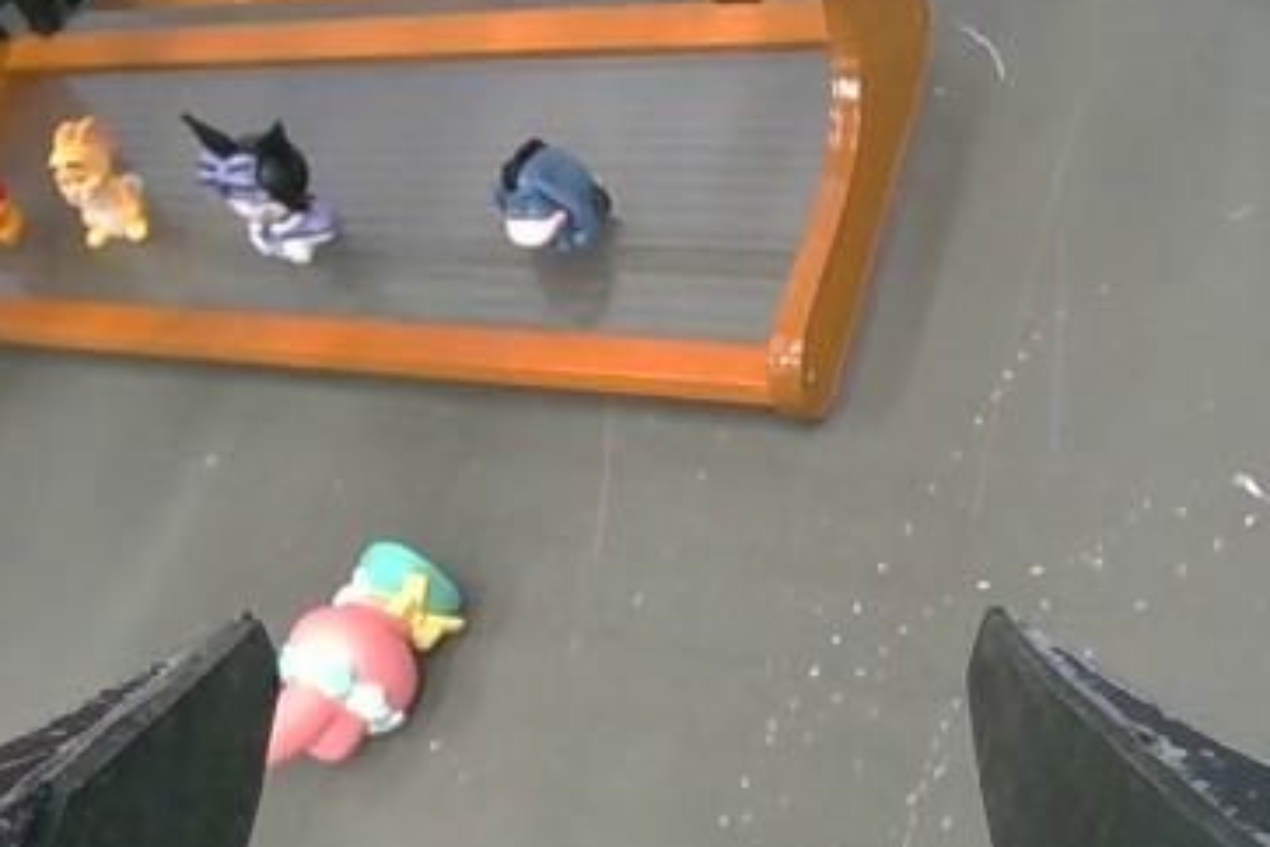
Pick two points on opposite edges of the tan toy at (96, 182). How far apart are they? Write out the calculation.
True span ≈ 5.4 cm
Opposite edges: (65, 123), (128, 241)
Span in pixels = √((128 − 65)² + (241 − 123)²) = 134 px
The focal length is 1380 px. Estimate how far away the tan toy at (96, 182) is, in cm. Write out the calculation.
Distance from the camera = focal length × true span ÷ span in pixels = 1380 × 5.4 ÷ 134 = 55.6 cm
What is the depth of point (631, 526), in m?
0.452
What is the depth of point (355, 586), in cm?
43.2
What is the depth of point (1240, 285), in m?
0.433
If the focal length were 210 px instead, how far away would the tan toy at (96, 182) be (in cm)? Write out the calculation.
Distance from the camera = focal length × true span ÷ span in pixels = 210 × 5.4 ÷ 134 = 8.5 cm
